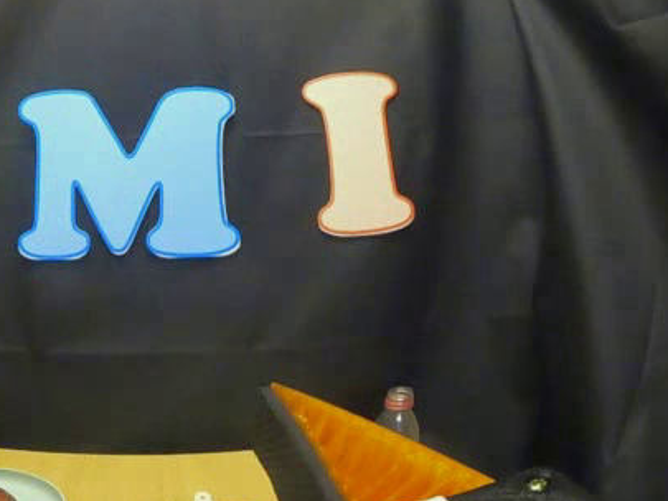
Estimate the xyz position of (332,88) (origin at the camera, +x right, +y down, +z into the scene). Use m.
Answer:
(0.009, -0.313, 0.890)

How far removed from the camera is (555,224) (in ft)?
2.881

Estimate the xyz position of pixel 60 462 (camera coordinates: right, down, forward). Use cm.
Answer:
(-37.3, 38.6, 67.6)

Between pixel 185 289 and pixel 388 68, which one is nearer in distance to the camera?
pixel 185 289

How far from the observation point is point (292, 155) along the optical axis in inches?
33.99

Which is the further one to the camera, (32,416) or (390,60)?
(390,60)

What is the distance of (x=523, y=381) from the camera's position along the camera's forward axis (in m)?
0.902

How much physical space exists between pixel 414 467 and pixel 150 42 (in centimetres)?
87.4

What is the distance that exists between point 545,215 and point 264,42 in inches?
23.99

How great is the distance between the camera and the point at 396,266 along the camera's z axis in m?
0.917

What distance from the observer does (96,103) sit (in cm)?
75.7

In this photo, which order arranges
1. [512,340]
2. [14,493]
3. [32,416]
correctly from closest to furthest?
1. [14,493]
2. [32,416]
3. [512,340]

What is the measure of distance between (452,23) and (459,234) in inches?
18.27

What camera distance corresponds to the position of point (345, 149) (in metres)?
0.893

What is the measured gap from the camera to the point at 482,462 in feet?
2.924

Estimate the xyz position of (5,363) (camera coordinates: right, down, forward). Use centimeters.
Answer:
(-49.9, 22.6, 71.3)

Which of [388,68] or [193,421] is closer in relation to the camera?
[193,421]

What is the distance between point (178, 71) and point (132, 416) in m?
0.655

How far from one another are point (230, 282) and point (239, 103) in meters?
0.334

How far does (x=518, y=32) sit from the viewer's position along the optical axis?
96.6 cm

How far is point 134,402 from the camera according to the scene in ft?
2.574

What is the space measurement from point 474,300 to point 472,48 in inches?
20.42

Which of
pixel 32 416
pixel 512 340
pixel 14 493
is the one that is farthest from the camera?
pixel 512 340
